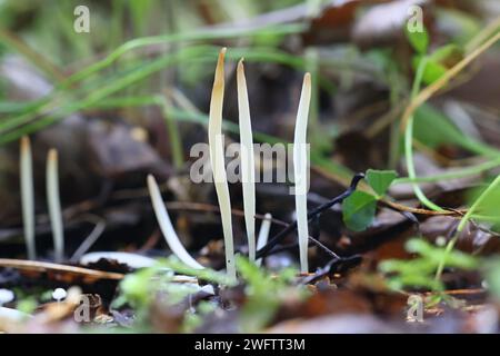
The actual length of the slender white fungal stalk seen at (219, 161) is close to 6.3 centimetres.
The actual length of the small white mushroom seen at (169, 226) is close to 3.1 centimetres.
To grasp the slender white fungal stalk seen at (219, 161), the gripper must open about 0.4 centimetres.
